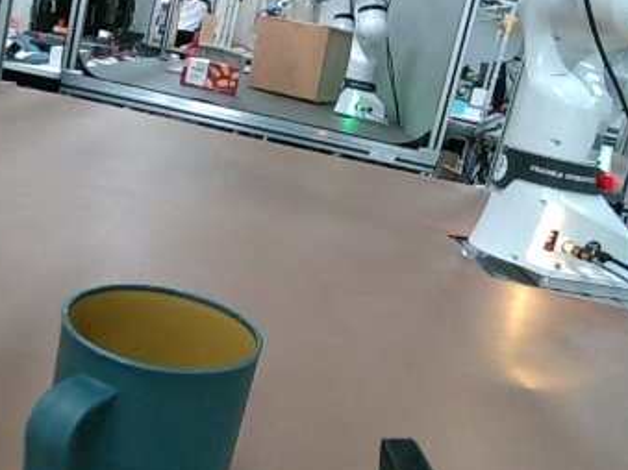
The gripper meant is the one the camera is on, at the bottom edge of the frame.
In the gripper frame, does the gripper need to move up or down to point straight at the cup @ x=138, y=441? down
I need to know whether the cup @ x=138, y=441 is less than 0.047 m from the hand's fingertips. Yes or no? no
